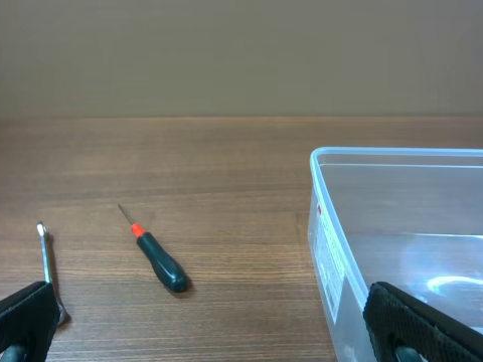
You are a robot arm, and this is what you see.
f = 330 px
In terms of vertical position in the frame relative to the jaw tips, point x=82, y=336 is further down.
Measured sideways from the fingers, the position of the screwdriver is 39 millimeters to the left.
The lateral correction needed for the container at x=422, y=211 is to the right.
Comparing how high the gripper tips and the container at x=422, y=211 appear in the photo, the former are lower.
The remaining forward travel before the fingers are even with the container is 211 millimeters.
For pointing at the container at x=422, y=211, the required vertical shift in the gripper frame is down.
